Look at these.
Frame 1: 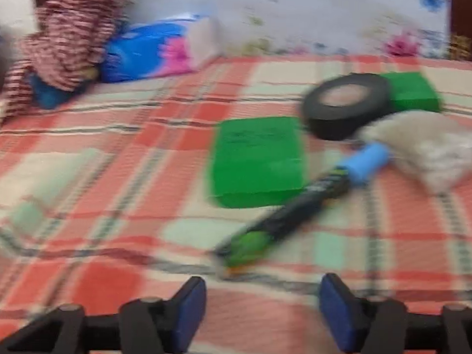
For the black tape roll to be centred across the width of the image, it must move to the left.
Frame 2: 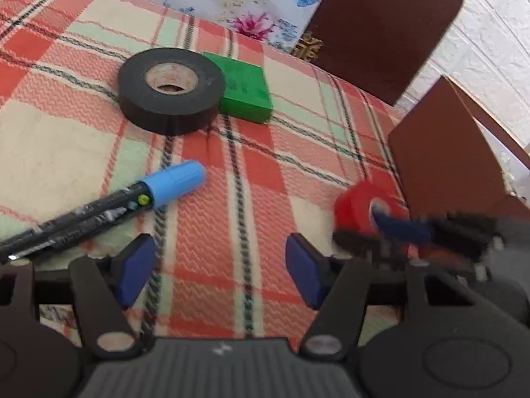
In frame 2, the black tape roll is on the left.
